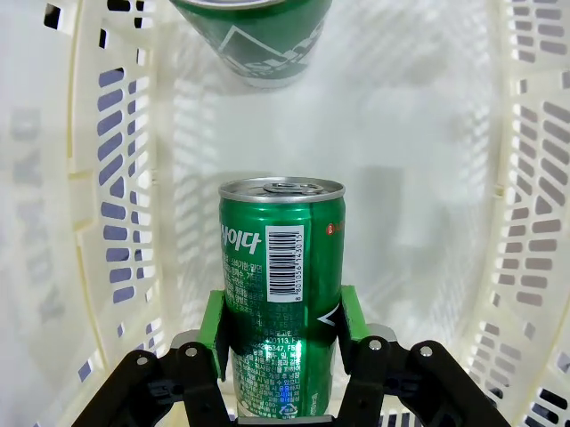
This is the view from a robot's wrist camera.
How far is pixel x=207, y=28 from me, looking through this camera in cm? A rough figure will do. Leave out the unit.
8
Give an estimate of the distance between the Shopping basket @ x=112, y=178 and pixel x=166, y=28. I need it in cm. A rough figure will do. Leave out the unit.
11
What's the z-distance of the green can @ x=280, y=257 from the camera in cm? A rough figure will do. Leave out the unit.
11
Of pixel x=252, y=20 and the Shopping basket @ x=112, y=178, which lies nearer to the camera?
pixel x=252, y=20
